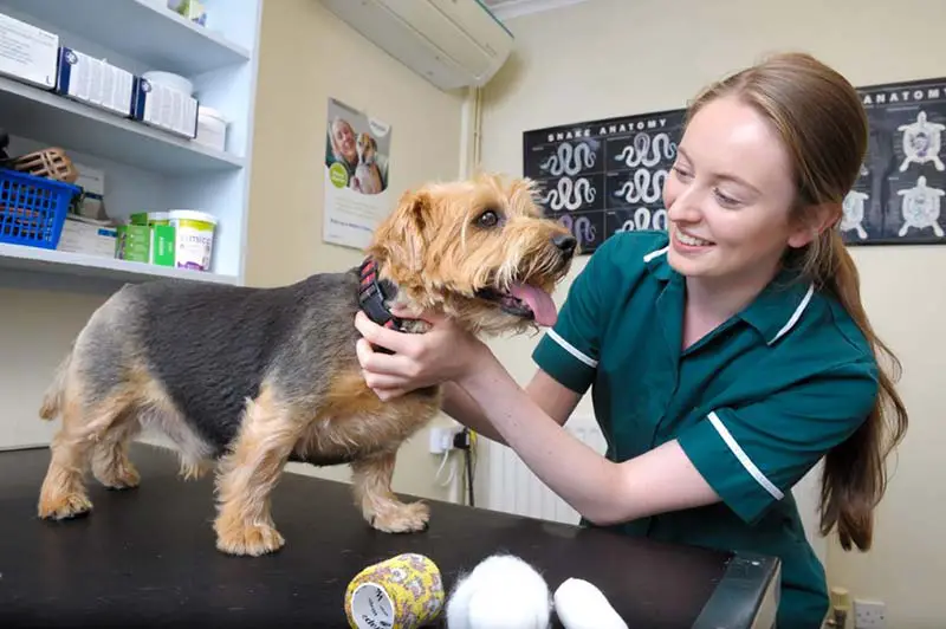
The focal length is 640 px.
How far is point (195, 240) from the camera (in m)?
1.452
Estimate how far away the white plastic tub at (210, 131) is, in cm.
150.2
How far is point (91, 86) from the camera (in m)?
1.199
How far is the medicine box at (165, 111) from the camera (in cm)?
133.7
